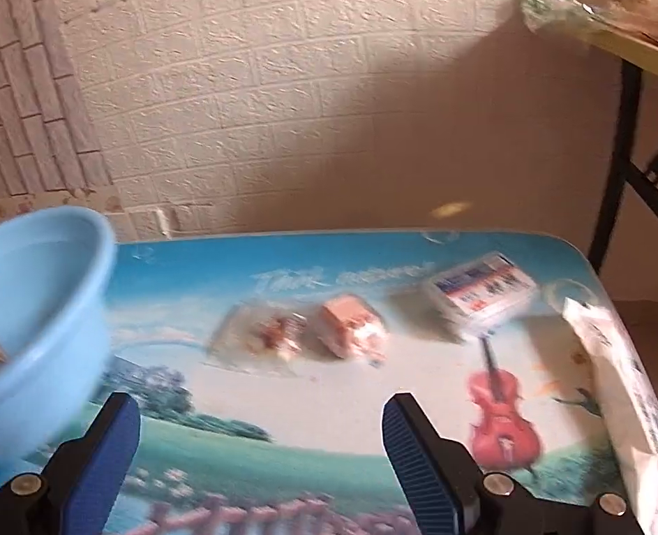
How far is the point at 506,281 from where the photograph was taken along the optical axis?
30.3 centimetres

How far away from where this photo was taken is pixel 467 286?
0.30 m

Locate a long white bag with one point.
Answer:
(630, 420)

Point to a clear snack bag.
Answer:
(264, 336)

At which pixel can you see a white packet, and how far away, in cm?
[480, 288], 29.9 cm

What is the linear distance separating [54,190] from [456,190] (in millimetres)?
963

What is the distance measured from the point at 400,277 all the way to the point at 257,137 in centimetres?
55.5

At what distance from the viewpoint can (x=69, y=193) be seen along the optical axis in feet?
3.03

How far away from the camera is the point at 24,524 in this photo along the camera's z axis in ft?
0.17

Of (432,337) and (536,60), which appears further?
(536,60)

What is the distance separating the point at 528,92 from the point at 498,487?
79.0cm

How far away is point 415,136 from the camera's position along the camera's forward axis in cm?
77.2

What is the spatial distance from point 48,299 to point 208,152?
56.2cm

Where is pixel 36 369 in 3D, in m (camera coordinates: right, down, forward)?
(-0.145, 0.051, 0.174)

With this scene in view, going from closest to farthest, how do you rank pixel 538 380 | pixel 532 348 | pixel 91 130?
1. pixel 538 380
2. pixel 532 348
3. pixel 91 130

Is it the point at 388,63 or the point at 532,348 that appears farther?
the point at 388,63

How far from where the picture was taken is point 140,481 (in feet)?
0.70

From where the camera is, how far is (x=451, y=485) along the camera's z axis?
76 millimetres

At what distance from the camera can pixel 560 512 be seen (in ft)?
0.23

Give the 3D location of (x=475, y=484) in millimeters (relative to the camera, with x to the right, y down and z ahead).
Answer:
(32, 43, 76)
